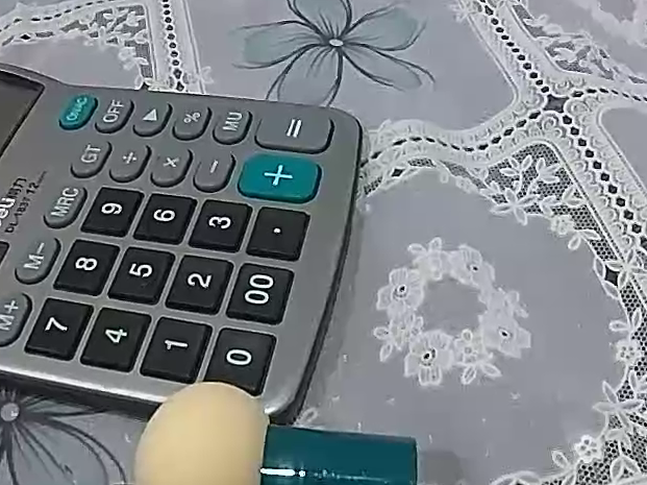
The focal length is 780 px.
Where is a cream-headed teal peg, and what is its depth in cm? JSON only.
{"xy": [276, 477], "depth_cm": 13.5}
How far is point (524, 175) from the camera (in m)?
0.223
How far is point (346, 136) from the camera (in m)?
0.240
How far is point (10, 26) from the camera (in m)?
0.316
